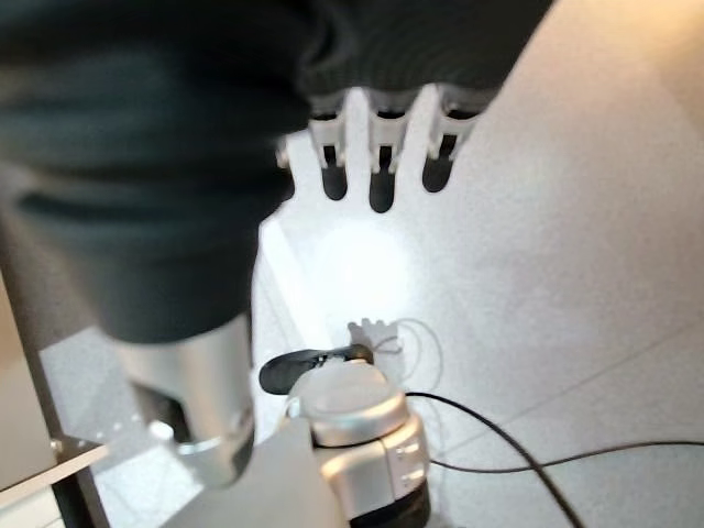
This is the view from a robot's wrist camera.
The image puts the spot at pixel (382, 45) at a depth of 65mm.
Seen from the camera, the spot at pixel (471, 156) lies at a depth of 621mm.
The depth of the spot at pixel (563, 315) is 584mm.
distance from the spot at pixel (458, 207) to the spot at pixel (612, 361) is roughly 356mm
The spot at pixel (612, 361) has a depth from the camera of 571mm.
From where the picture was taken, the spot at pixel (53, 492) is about 518mm away.
